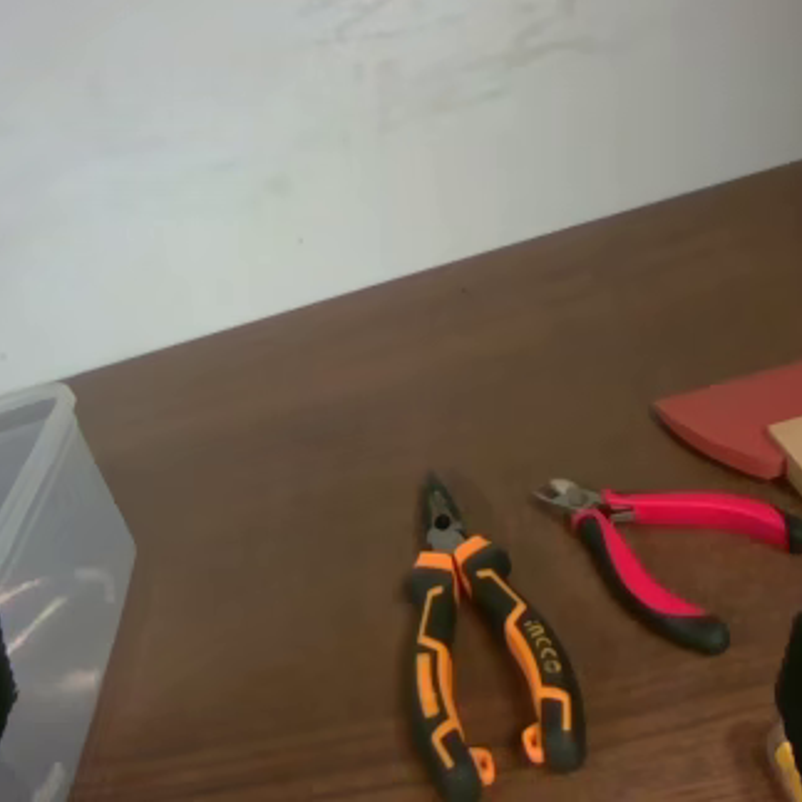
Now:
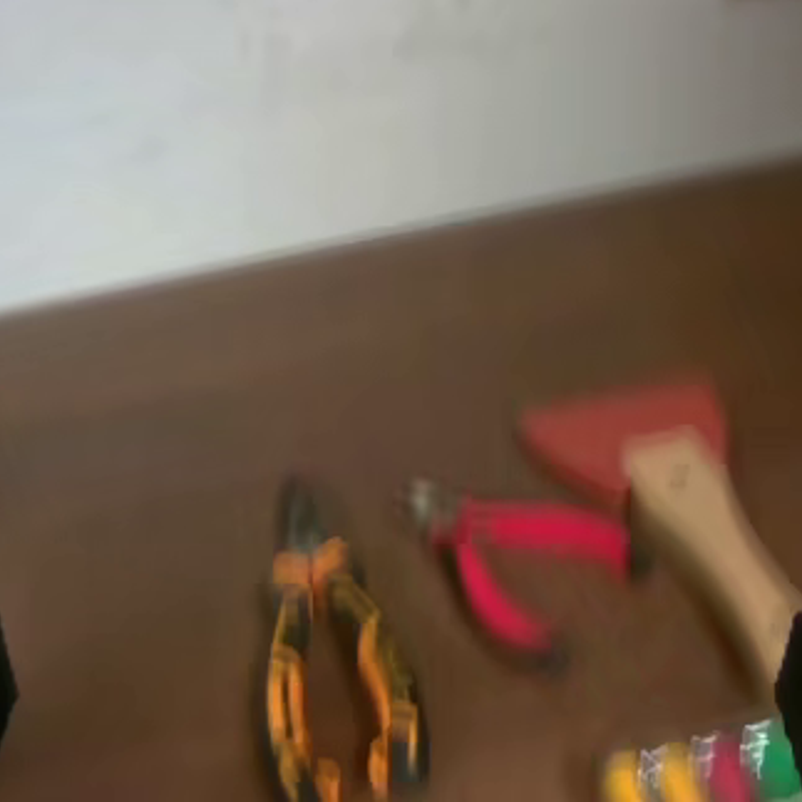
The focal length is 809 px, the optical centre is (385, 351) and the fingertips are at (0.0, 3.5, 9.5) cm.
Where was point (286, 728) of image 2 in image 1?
[440, 713]
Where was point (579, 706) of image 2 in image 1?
[746, 679]
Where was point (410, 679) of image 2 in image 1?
[560, 662]
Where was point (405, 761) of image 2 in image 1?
[560, 738]
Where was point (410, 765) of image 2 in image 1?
[566, 742]
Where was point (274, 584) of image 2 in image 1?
[418, 577]
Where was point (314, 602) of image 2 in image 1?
[459, 593]
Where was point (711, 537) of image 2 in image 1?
out of view
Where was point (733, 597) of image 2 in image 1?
out of view
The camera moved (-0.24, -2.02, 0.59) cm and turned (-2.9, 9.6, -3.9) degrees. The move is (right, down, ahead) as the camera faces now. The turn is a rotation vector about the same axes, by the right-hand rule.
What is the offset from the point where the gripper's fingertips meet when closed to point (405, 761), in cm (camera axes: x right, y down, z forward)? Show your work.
Match in image 1: (560, 738)
Lens distortion: small
With the camera's turn undone = (560, 738) rotated by (2.9, -9.6, 3.9) degrees = (396, 688)
Shift in y = 688 - 761 = -73 px
Pixels from centre = 688 - 351 = 337 px
Depth = (focal length * move down - pixels from centre * move ahead) / shift = (809 * (-2.02) - 337 * 0.59) / (-73) = (-1634.18 - 198.83) / (-73) = -1833.01 / (-73) = 25.1 cm
Right of the camera = (x - centre x) * depth / focal length = (405 - 385) * 25.1 / 809 = 0.6 cm
Down from the camera = (y - centre y) * depth / focal length = (761 - 351) * 25.1 / 809 = 12.7 cm
From the fingertips = (right, down, depth) - fingertips = (0.6, 12.7, 25.1) - (0.0, 3.5, 9.5) = (0.6, 9.2, 15.6) cm
Between the fingers? no
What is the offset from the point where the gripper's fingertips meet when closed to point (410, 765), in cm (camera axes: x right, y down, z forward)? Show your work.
Match in image 1: (566, 742)
Lens distortion: small
With the camera's turn undone = (566, 742) rotated by (2.9, -9.6, 3.9) degrees = (401, 692)
Shift in y = 692 - 765 = -73 px
Pixels from centre = 692 - 351 = 341 px
Depth = (focal length * move down - pixels from centre * move ahead) / shift = (809 * (-2.02) - 341 * 0.59) / (-73) = (-1634.18 - 201.19) / (-73) = -1835.37 / (-73) = 25.1 cm
Right of the camera ~ 0.8 cm
Down from the camera ~ 13.0 cm
From the fingertips = (right, down, depth) - fingertips = (0.8, 13.0, 25.1) - (0.0, 3.5, 9.5) = (0.8, 9.5, 15.6) cm
Between the fingers? no
